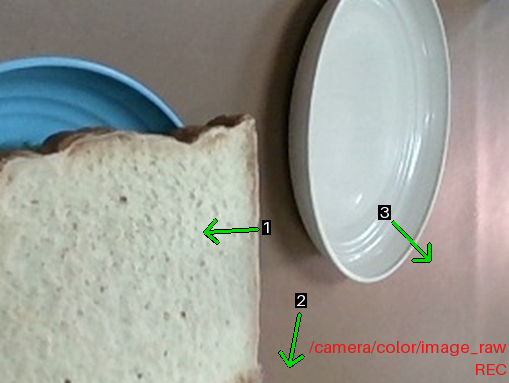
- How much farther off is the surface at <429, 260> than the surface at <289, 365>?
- around 6.9 inches
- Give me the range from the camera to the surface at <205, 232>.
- around 9.5 inches
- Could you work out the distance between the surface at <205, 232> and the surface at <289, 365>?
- around 8.7 inches
